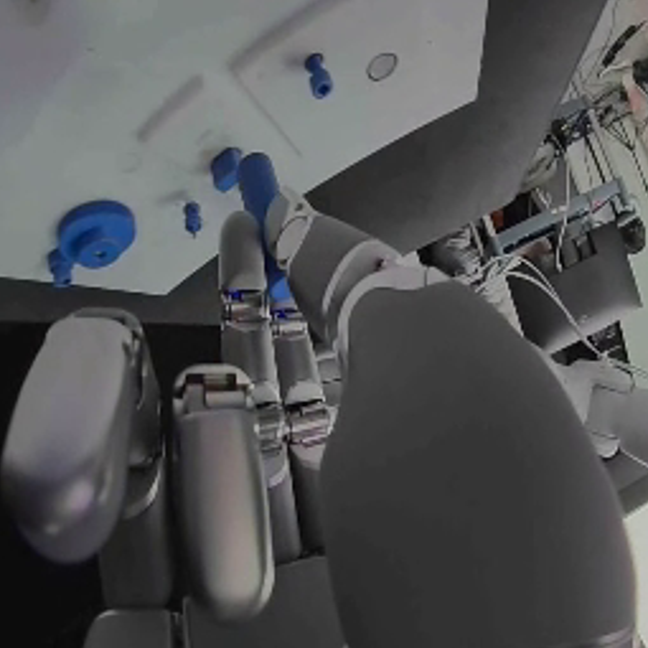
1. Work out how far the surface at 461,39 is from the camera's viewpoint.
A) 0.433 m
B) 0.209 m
B)
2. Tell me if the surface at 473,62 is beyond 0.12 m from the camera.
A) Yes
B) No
A)
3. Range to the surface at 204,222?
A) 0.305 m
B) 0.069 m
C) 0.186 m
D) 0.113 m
A)
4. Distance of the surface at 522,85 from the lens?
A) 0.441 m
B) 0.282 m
B)
